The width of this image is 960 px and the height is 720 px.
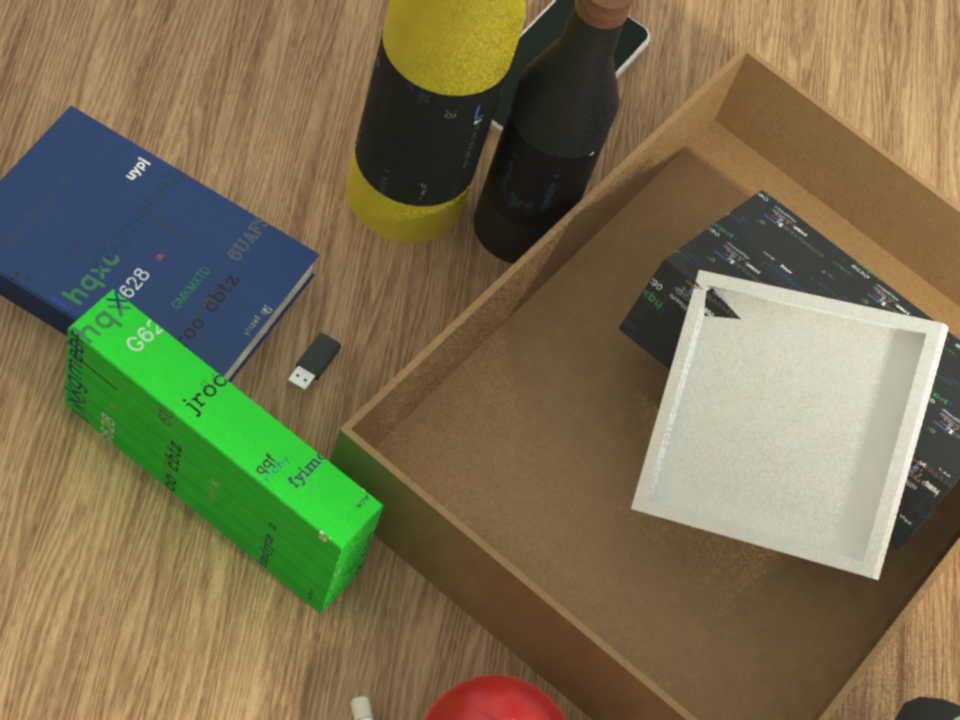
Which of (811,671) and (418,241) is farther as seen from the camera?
(418,241)

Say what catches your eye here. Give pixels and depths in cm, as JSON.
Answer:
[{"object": "tray", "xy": [791, 422], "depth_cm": 112.1}, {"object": "bottle", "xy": [552, 132], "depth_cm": 116.5}]

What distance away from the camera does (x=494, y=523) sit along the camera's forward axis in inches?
46.45

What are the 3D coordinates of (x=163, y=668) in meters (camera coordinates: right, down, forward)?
(-0.171, 0.167, 1.099)

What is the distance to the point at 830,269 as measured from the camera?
1.242 meters

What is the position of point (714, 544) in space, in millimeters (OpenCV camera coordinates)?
(139, 109, 1201)

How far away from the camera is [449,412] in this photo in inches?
47.71

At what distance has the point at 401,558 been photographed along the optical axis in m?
1.160

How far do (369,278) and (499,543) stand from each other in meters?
0.192

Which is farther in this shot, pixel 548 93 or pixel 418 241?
pixel 418 241

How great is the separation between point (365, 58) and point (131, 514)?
0.368m

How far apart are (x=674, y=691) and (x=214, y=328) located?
337 mm

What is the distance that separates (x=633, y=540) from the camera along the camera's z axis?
3.911ft

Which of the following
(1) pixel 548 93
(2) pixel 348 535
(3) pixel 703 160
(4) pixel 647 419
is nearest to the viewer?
(2) pixel 348 535

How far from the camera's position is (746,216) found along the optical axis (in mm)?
1243

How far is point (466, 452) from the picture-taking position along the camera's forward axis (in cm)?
120.0

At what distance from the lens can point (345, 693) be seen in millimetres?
1112

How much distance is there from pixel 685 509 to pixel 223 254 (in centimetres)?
31.4
